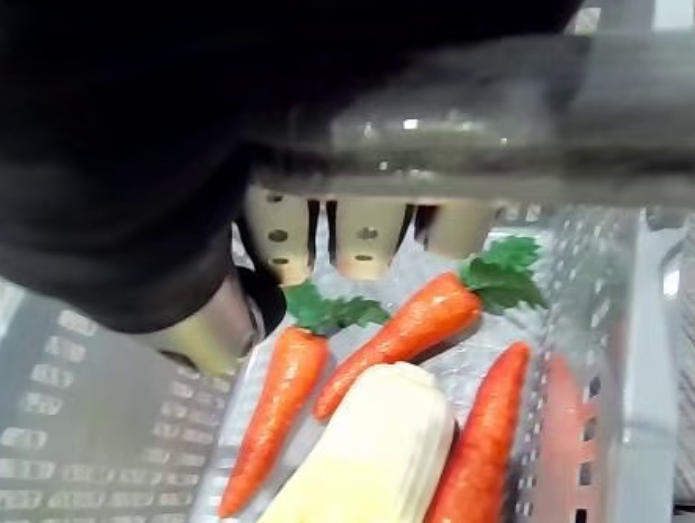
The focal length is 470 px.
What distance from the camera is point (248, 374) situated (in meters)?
0.390

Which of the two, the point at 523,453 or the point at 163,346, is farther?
the point at 523,453

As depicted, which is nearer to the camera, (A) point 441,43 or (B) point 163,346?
(A) point 441,43

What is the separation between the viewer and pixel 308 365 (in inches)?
13.72

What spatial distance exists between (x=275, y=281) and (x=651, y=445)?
11.4 centimetres

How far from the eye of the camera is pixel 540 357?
31.6cm

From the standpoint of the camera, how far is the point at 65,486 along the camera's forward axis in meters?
0.241

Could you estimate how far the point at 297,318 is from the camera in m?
0.382

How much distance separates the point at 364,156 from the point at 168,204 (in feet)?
0.086

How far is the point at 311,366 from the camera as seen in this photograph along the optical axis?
1.146ft

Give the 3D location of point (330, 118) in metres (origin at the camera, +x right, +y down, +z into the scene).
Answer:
(-0.002, -0.018, 0.062)

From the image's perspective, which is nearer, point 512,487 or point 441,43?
point 441,43

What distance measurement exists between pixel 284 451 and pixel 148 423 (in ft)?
0.336

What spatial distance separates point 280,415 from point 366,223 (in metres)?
0.273

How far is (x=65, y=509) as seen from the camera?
241 millimetres

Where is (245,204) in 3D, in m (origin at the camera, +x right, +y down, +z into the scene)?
(-0.020, -0.011, 0.093)

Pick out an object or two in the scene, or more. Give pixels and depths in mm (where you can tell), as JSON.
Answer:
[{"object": "pale yellow leafy vegetable", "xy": [349, 514]}, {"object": "basket", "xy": [80, 481], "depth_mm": 251}]

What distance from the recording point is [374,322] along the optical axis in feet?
1.225
